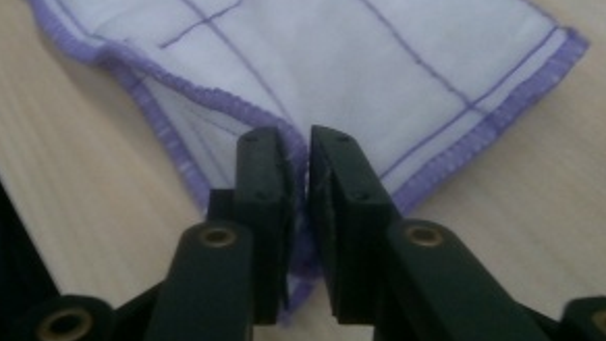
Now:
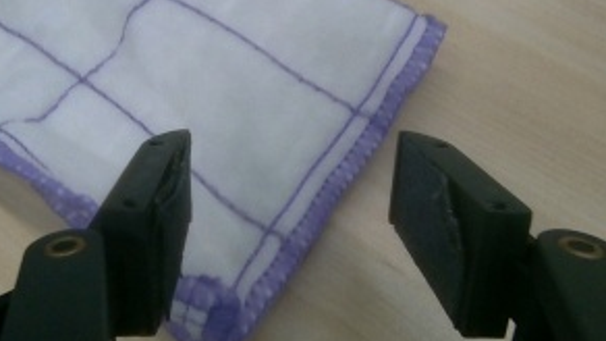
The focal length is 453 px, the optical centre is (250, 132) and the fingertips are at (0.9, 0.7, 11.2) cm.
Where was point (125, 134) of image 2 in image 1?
[239, 78]
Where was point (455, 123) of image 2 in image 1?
[575, 144]
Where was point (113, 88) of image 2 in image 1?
[234, 34]
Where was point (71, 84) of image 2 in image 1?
[195, 22]
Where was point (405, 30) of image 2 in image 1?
[541, 38]
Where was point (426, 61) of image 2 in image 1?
[559, 74]
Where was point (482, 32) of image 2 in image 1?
out of view
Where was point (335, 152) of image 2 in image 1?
[440, 140]
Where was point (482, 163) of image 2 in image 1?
[598, 191]
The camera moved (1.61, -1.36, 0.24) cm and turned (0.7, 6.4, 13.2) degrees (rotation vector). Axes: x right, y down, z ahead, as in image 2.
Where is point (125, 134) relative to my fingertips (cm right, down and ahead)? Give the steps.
In image 1: (239, 78)
Lens distortion: small
Without the rotation = (239, 78) rotated by (-0.7, -6.4, -13.2) degrees = (177, 93)
Disparity in x = 177 − 125 = 52 px
Pixels from centre = 177 − 250 = -73 px
Depth = (focal length × move right − pixels from centre × move ahead) ÷ disparity = (453 × 1.61 − (-73) × 0.24) ÷ 52 = (729.33 − (-17.52)) ÷ 52 = 746.85 ÷ 52 = 14.4 cm
Right of the camera = (x − centre x) × depth ÷ focal length = (125 − 250) × 14.4 ÷ 453 = -4.0 cm
Down from the camera = (y − centre y) × depth ÷ focal length = (134 − 132) × 14.4 ÷ 453 = 0.1 cm
From the fingertips = (right, down, depth) − fingertips = (-4.0, 0.1, 14.4) − (0.9, 0.7, 11.2) = (-4.9, -0.6, 3.2) cm
Between the fingers? no
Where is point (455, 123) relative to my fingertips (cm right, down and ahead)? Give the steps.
In image 1: (575, 144)
Lens distortion: small
Without the rotation = (575, 144) rotated by (-0.7, -6.4, -13.2) degrees = (499, 85)
Disparity in x = 499 − 455 = 44 px
Pixels from centre = 499 − 250 = 249 px
Depth = (focal length × move right − pixels from centre × move ahead) ÷ disparity = (453 × 1.61 − 249 × 0.24) ÷ 44 = (729.33 − 59.76) ÷ 44 = 669.57 ÷ 44 = 15.2 cm
Right of the camera = (x − centre x) × depth ÷ focal length = (455 − 250) × 15.2 ÷ 453 = 6.9 cm
Down from the camera = (y − centre y) × depth ÷ focal length = (123 − 132) × 15.2 ÷ 453 = -0.3 cm
From the fingertips = (right, down, depth) − fingertips = (6.9, -0.3, 15.2) − (0.9, 0.7, 11.2) = (6.0, -1.0, 4.0) cm
Between the fingers? no
